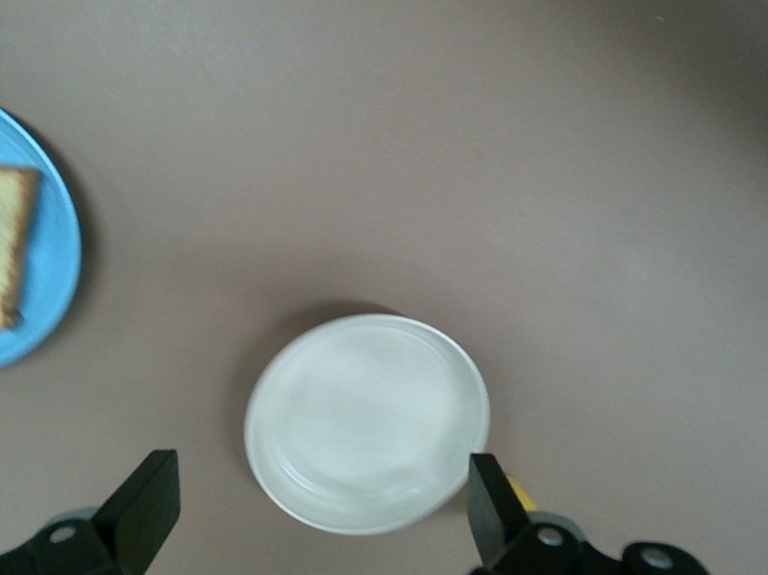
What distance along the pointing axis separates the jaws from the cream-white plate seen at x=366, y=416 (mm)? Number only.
249
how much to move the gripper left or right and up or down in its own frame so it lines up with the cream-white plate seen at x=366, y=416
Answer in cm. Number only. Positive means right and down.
[1.7, 8.1]
